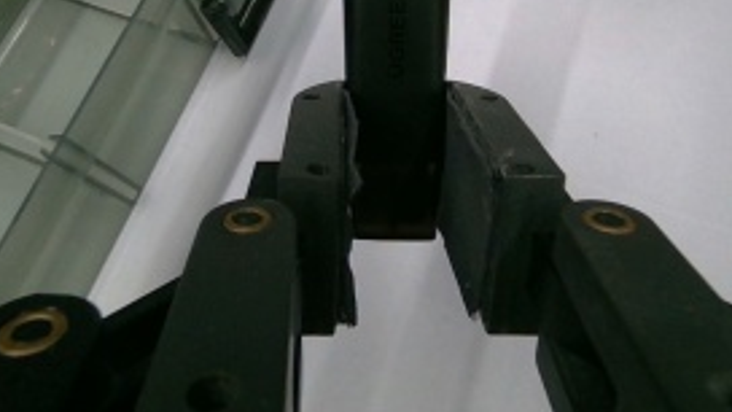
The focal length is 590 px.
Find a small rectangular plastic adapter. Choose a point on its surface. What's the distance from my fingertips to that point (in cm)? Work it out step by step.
Where the fingertips would meet: pixel (407, 142), depth ≈ 11.2 cm
Small rectangular plastic adapter: pixel (399, 39), depth ≈ 8.9 cm
Forward = object depth − fingertip depth = 8.9 − 11.2 = -2.3 cm
Right of the fingertips ≈ -0.3 cm
Down from the fingertips ≈ -1.6 cm
Straight-line distance = √(forward² + right² + down²) = √((-2.3)² + (-0.3)² + (-1.6)²) = 2.8 cm
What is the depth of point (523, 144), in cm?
8.0
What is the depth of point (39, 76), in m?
0.170
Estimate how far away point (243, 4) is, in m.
0.154
